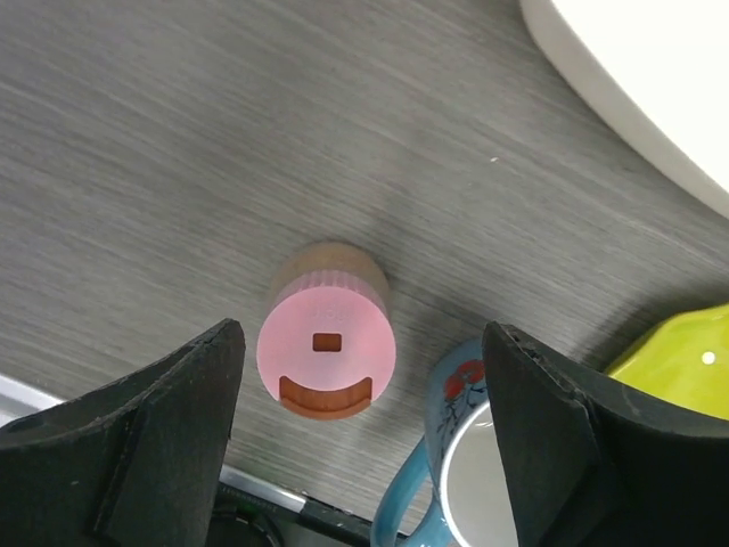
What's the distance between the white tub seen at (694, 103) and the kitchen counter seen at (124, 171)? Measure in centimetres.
30.8 centimeters
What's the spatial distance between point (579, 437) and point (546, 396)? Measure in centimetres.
1.6 centimeters
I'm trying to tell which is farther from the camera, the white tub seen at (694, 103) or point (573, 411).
The white tub seen at (694, 103)
